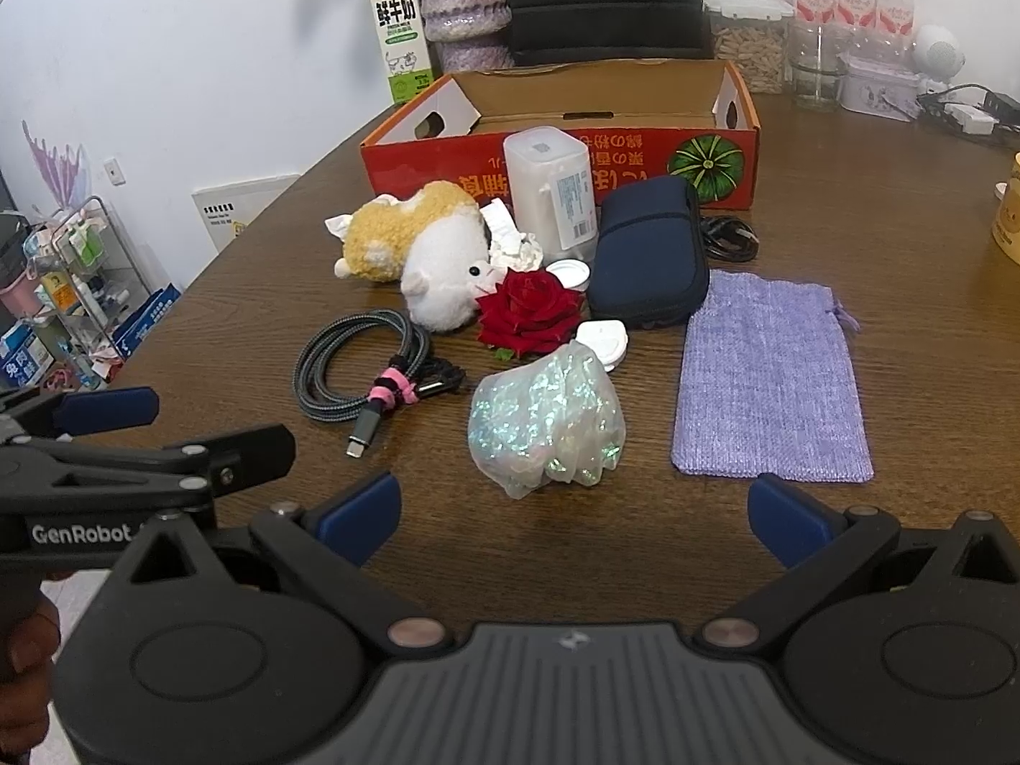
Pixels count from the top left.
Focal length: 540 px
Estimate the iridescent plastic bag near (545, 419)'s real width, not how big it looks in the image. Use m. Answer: 0.064 meters
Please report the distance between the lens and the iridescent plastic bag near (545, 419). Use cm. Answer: 20.9 centimeters
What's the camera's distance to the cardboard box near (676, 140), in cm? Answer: 37.1 centimeters
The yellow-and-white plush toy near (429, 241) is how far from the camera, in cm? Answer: 32.6 centimeters
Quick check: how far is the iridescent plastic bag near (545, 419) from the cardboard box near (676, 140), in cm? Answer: 25.8 centimeters
